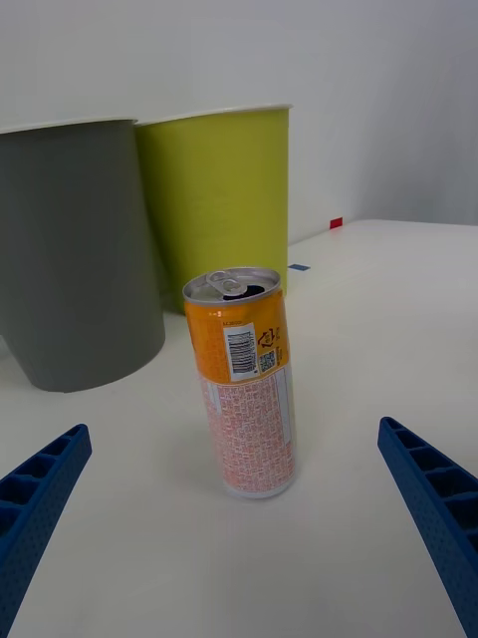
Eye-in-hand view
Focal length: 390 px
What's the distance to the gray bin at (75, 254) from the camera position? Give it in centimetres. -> 32.8
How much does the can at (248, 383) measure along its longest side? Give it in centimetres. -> 13.6
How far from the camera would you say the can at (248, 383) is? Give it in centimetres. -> 20.0
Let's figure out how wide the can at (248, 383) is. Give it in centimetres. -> 4.9
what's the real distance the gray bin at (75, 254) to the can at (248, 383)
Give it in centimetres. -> 21.0
